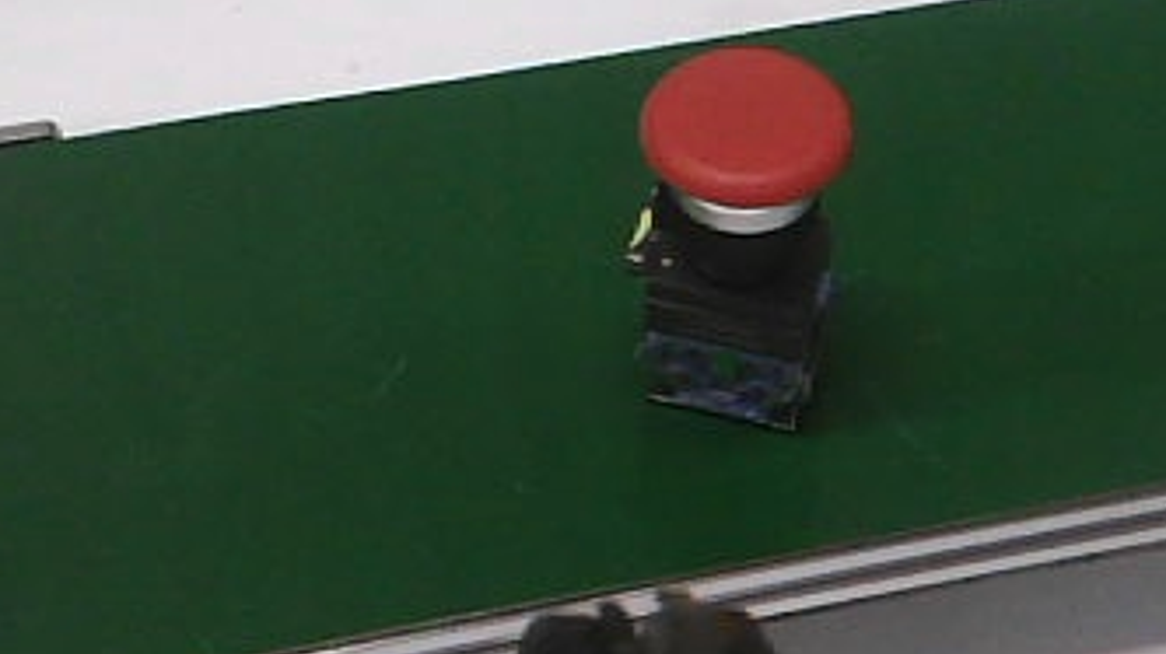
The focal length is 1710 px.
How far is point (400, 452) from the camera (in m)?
0.35
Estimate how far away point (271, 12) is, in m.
0.53
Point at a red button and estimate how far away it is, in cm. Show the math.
Pixel: (747, 127)
Edges: (642, 127), (849, 127)
Size in the image = 849 - 642 = 207 px
Actual size ≈ 3.6 cm
Depth = focal length · actual size / size in the image = 1710 · 3.6 / 207 = 29.7 cm
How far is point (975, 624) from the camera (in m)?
0.40
